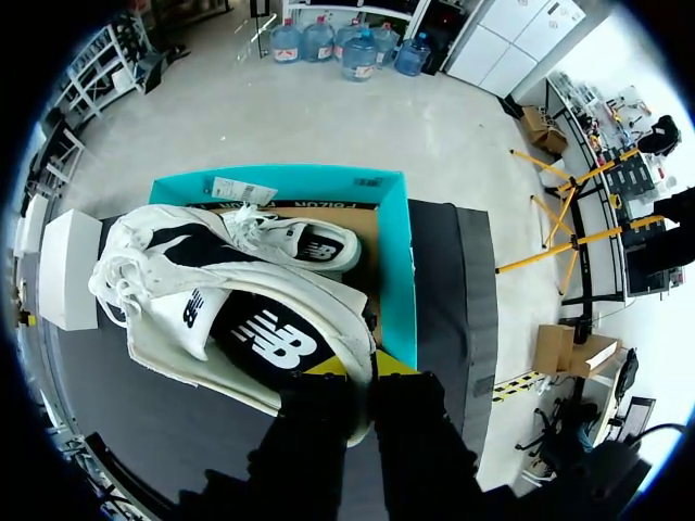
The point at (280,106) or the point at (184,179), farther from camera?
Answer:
The point at (280,106)
